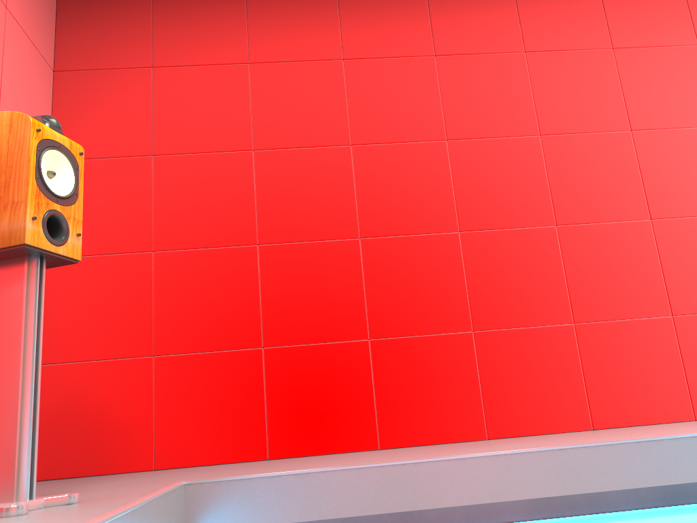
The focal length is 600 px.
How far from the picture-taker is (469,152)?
10.3 feet

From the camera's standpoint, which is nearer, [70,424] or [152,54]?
[70,424]

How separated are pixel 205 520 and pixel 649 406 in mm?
2102

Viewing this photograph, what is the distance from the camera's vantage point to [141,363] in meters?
2.76

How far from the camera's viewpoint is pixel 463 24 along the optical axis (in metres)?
3.33

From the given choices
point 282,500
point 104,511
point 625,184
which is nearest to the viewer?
point 104,511

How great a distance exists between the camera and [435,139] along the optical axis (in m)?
3.14

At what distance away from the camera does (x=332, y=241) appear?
2.96 m

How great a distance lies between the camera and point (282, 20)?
3.27 meters

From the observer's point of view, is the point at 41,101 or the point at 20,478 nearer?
the point at 20,478

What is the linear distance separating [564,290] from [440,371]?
2.45 ft

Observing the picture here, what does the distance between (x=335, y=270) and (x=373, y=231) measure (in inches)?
10.9

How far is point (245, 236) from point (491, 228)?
1225 millimetres

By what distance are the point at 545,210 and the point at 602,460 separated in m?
1.43

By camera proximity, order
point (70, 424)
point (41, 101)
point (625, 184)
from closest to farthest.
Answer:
point (70, 424)
point (41, 101)
point (625, 184)

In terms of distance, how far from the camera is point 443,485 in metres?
1.94

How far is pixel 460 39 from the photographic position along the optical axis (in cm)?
330

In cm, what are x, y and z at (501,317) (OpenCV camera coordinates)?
(74, 27, 291)

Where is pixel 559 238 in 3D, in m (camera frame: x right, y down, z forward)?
(1.06, -0.12, 3.04)

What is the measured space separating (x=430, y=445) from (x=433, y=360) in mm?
381

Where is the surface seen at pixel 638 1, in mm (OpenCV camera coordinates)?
(1651, -1477, 3433)

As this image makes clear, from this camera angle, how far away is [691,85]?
331 cm

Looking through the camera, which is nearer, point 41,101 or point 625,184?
point 41,101
